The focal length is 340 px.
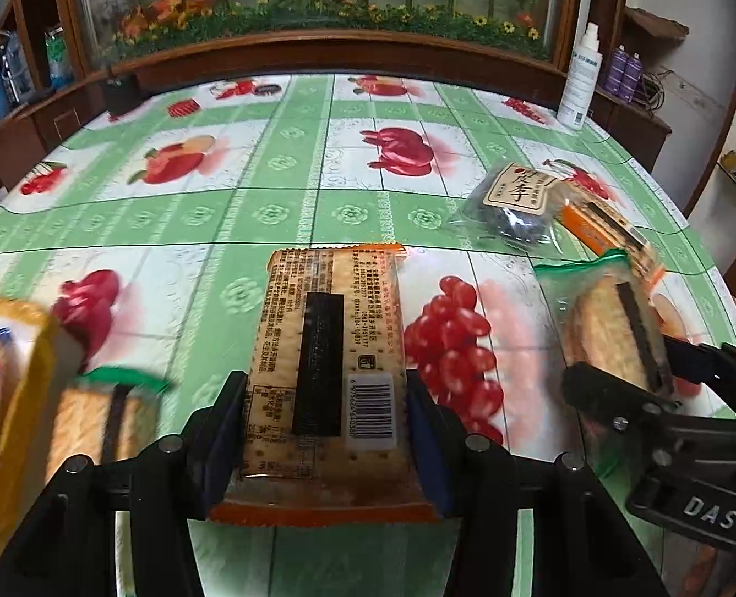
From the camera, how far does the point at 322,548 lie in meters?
0.10

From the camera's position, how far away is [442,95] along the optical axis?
0.39m

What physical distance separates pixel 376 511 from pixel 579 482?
2.33 inches

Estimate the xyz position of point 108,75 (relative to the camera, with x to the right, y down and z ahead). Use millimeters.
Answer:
(-888, -802, 735)

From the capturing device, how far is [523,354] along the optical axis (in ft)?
0.52

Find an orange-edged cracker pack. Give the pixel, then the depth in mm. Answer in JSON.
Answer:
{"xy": [326, 369], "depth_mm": 111}

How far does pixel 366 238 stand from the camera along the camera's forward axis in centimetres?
20.0

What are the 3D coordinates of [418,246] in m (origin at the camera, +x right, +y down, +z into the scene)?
(0.030, -0.031, 0.199)

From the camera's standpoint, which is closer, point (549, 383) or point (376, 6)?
point (549, 383)

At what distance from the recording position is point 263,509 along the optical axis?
0.09m

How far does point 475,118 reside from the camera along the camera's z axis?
1.138 feet

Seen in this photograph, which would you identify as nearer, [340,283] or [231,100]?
[340,283]

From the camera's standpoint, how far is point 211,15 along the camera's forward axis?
0.73 metres

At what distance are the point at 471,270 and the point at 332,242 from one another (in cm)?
8.3

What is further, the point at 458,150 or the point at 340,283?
the point at 458,150

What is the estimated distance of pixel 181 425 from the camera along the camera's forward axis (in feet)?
0.40

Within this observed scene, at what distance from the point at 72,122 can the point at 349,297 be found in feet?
4.69

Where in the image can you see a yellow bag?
[17, 397]

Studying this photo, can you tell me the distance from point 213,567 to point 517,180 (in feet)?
0.85
